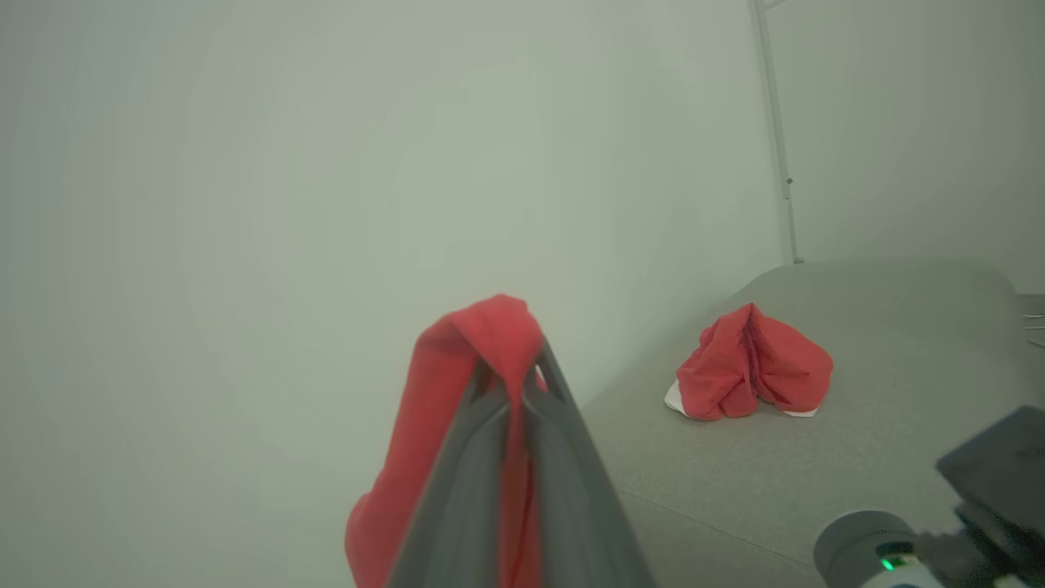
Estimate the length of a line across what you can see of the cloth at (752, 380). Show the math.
Real span ≈ 14.0 cm
Edges: (731, 416), (786, 325)
Span in pixels = √((786 − 731)² + (416 − 325)²) = 106 px
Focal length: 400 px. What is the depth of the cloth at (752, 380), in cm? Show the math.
Depth = focal length × real span ÷ span in pixels = 400 × 14.0 ÷ 106 = 52.8 cm
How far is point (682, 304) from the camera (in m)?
1.167
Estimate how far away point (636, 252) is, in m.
0.995
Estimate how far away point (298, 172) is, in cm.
51.5
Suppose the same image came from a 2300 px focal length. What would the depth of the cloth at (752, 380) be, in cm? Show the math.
Depth = focal length × real span ÷ span in pixels = 2300 × 14.0 ÷ 106 = 303.8 cm
